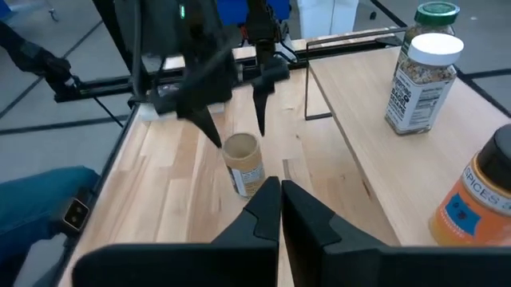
<question>What would the camera-frame (x forward, y right, z down) coordinates of the black lid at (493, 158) be, in meters, if you shifted the origin to the gripper's fingertips?</question>
<answer>(0.049, 0.135, -0.011)</answer>
